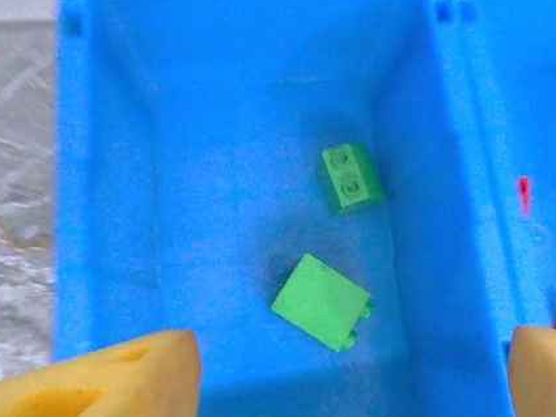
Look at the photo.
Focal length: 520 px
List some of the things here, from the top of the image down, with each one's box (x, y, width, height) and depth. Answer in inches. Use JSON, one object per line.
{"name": "green toy brick", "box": [319, 144, 66, 70], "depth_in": 10.6}
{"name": "green toy brick", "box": [271, 254, 102, 98], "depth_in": 9.7}

